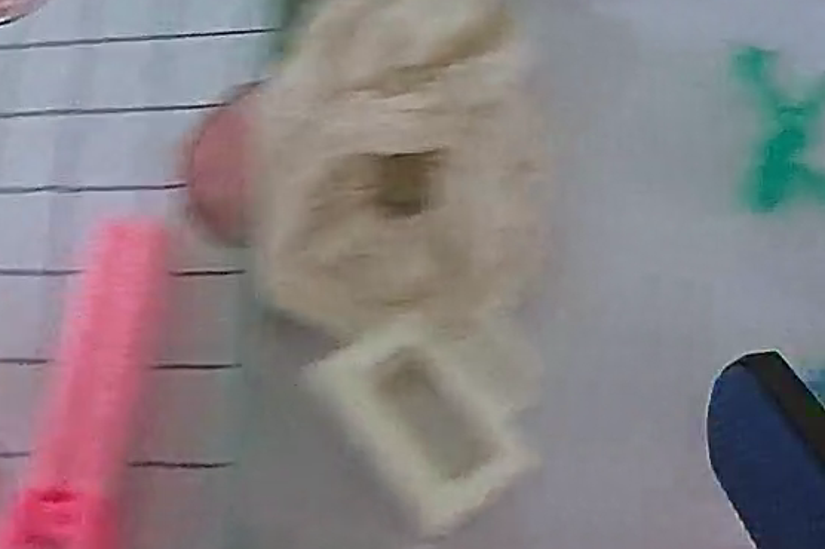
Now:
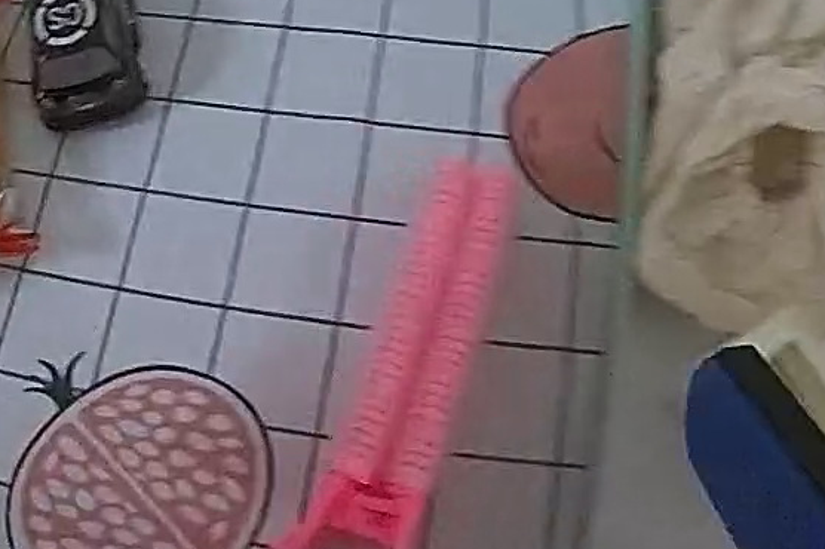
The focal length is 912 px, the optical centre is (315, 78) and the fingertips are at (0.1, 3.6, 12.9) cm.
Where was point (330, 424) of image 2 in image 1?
[43, 446]
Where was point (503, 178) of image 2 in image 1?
[158, 226]
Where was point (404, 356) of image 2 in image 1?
[79, 385]
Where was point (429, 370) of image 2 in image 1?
[99, 394]
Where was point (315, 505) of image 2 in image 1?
[19, 514]
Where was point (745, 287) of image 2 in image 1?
[386, 297]
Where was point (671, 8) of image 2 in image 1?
[293, 54]
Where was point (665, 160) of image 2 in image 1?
[266, 197]
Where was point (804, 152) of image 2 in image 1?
[419, 170]
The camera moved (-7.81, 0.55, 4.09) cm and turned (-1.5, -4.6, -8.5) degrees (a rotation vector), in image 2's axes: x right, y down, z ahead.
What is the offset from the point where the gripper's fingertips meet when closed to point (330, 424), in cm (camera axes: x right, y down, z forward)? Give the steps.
Same point in image 1: (43, 446)
Lens distortion: too large to triangulate
Depth by eye ≈ 21.2 cm
Right of the camera ≈ 0.4 cm
Down from the camera ≈ 8.5 cm
Offset = (right, down, depth) − fingertips = (0.4, 8.5, 21.2) − (0.1, 3.6, 12.9) = (0.3, 4.9, 8.3) cm
Between the fingers? no
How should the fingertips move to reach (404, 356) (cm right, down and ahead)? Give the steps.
Same point in image 1: (79, 385)
Lens distortion: too large to triangulate
Depth by eye ≈ 19.6 cm
Right of the camera ≈ 2.0 cm
Down from the camera ≈ 6.2 cm
Offset = (right, down, depth) − fingertips = (2.0, 6.2, 19.6) − (0.1, 3.6, 12.9) = (1.9, 2.6, 6.7) cm
Between the fingers? no
